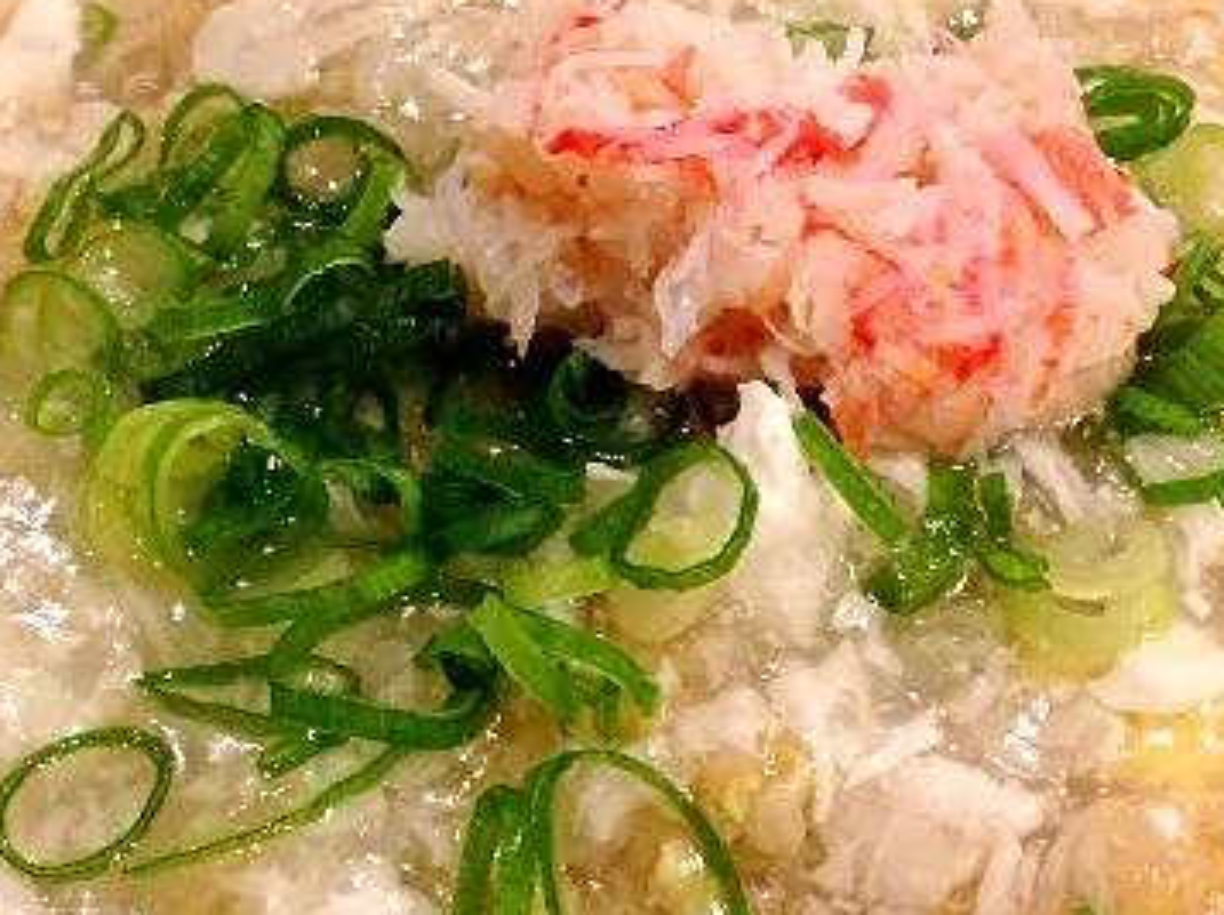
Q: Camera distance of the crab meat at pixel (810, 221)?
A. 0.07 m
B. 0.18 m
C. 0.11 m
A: B
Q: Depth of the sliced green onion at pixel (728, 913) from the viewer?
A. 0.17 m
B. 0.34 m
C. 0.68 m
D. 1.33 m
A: A
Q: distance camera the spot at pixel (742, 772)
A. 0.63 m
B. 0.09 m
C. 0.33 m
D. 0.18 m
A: D
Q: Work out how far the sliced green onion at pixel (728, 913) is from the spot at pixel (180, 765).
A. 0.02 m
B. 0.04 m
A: B
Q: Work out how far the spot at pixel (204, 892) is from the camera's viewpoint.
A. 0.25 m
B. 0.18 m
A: B
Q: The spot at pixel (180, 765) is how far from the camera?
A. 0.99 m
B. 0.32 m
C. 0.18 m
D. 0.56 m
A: C
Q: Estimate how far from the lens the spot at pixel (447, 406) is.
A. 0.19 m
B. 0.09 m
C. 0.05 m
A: A
